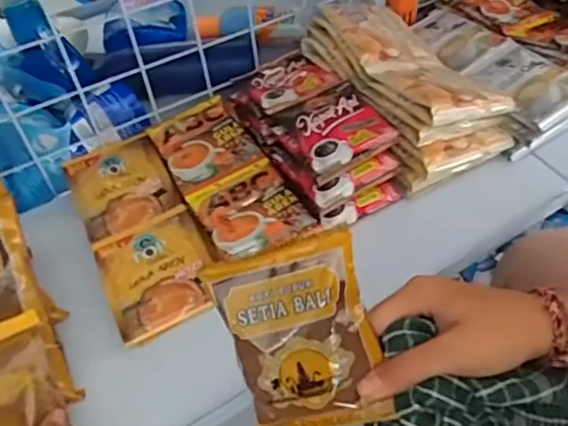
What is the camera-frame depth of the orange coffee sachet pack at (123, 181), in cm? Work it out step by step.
Edges: (76, 205), (166, 167)
True size across the line of sight ≈ 9.5 cm
Size in pixels = √((166 - 76)² + (205 - 167)²) = 98 px
Focal length ≈ 580 px
Distance = focal length · true size / size in pixels = 580 · 9.5 / 98 = 56.2 cm
